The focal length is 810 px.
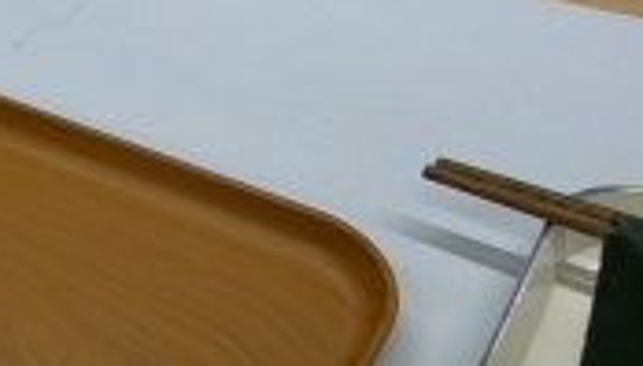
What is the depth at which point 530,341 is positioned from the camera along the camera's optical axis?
9.07 inches

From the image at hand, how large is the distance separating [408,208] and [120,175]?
0.096 meters

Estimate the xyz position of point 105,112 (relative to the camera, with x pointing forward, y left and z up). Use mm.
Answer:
(301, 83, 27)

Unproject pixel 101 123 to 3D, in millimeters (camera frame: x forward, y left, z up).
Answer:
(294, 83, 22)

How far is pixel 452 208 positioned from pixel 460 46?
4.50 inches

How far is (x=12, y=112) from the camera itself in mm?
278

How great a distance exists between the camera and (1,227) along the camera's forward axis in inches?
9.42

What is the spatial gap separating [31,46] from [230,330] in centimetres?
18.7

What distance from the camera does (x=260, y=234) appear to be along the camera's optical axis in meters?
0.249

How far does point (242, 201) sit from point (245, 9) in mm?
155

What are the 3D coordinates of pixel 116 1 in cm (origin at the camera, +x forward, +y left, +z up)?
(37.8, 9.9, 8.8)

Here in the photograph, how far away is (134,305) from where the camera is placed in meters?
0.220

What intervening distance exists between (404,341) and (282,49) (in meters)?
0.166

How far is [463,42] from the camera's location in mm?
369

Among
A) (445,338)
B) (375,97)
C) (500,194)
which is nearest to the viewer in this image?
(445,338)

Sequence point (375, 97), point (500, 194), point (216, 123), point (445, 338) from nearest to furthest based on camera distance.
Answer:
1. point (445, 338)
2. point (500, 194)
3. point (216, 123)
4. point (375, 97)

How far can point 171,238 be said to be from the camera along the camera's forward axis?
244 millimetres

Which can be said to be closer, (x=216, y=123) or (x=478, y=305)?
(x=478, y=305)

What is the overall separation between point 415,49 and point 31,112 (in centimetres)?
16.9

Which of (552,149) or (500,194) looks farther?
(552,149)

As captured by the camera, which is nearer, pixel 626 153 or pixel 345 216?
pixel 345 216

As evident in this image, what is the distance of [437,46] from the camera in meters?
0.364

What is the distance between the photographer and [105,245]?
0.780ft
